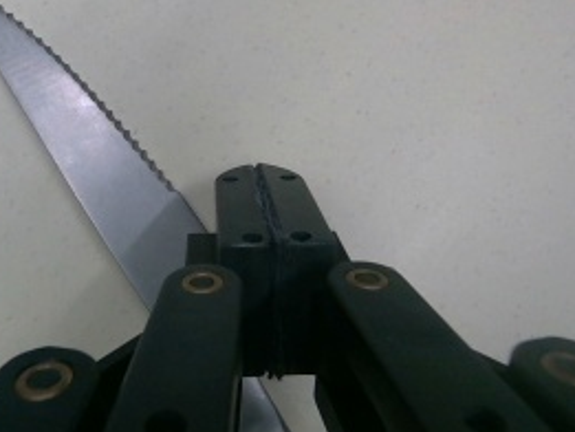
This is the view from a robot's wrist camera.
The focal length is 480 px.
[INFO] the surface at (9, 84) vs the surface at (71, 408) farther: The surface at (9, 84).
[INFO] 3D dist the serrated steel knife near (76, 128) to the surface at (331, 212): 6 cm.
[INFO] the surface at (465, 364) to the surface at (362, 106) straight line: 8 cm.
